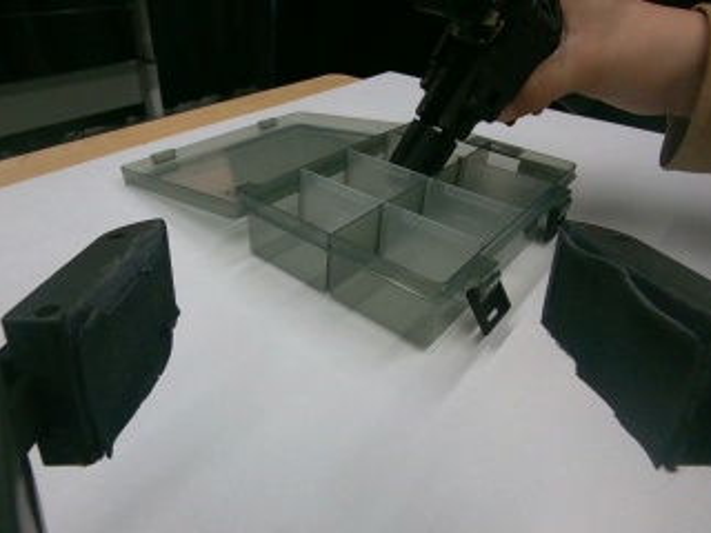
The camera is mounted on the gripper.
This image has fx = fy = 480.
Q1. what depth is pixel (452, 127) at
A1. Close to 0.311 meters.

Q2. Do you think pixel (649, 212) or pixel (505, 505) is closer to the camera?
A2. That's pixel (505, 505).

Q3. Which is farther away in this picture, pixel (676, 314) or pixel (529, 103)?
A3. I'd go with pixel (529, 103).

Q4. i need the depth for pixel (323, 198)
A4. 0.302 meters from the camera.

Q5. Tell me the distance from the viewpoint to pixel (236, 234).
A5. Approximately 0.316 meters.

Q6. I'm wondering how far pixel (676, 314) is from pixel (649, 212).
A6. About 0.369 meters.

